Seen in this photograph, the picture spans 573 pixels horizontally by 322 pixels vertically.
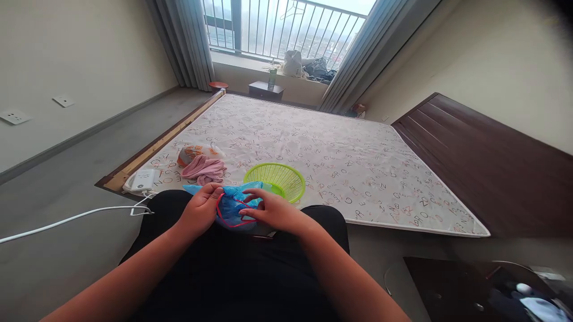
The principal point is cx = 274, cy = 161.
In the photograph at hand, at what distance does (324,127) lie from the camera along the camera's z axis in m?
1.385

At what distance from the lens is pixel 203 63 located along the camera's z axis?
5.880 feet

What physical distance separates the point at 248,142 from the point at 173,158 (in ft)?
1.572

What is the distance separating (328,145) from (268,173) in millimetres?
741

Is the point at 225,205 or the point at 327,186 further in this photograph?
the point at 327,186

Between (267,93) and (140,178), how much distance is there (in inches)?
71.96

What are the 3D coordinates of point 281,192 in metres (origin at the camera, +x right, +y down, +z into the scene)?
(0.038, 0.228, 0.779)

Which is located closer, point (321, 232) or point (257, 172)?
point (321, 232)

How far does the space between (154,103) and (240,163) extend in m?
1.798

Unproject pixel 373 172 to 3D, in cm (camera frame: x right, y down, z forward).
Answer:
(76.0, 11.1, 106.7)

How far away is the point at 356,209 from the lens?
0.785m

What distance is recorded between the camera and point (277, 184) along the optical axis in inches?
29.65

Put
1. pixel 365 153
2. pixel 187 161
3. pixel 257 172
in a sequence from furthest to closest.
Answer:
pixel 365 153
pixel 187 161
pixel 257 172

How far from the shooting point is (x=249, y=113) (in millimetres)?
1302

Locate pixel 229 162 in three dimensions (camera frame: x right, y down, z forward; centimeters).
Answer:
(-28.2, 1.1, 85.5)

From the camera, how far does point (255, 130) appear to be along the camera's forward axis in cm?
113.8

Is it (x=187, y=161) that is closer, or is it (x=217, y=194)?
(x=217, y=194)

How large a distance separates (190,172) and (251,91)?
1636 mm

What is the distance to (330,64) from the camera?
2.228 metres

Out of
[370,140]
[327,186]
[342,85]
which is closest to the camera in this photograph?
[327,186]

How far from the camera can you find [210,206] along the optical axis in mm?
261

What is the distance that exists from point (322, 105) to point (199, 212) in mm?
2631

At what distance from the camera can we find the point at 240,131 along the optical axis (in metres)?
1.102
